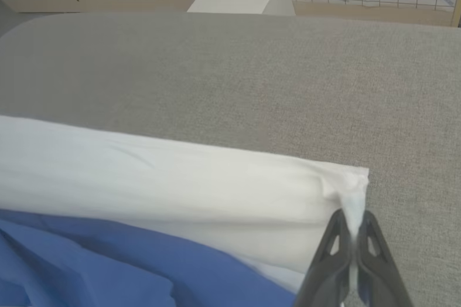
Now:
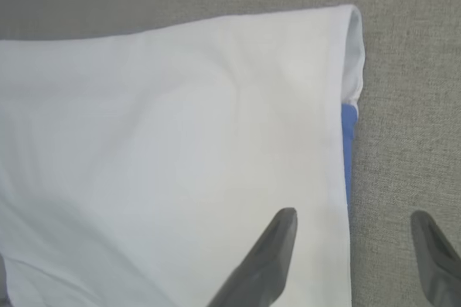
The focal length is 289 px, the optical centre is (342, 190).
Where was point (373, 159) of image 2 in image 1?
out of view
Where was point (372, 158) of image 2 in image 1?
out of view
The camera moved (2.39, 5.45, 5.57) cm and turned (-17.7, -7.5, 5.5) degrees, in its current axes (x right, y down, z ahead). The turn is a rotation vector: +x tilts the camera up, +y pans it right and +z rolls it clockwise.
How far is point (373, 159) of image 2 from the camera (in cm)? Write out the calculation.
Match in image 1: out of view, so can't triangulate
Depth: about 14.7 cm
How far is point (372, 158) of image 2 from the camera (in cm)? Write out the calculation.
Match in image 1: out of view, so can't triangulate
Depth: about 14.7 cm
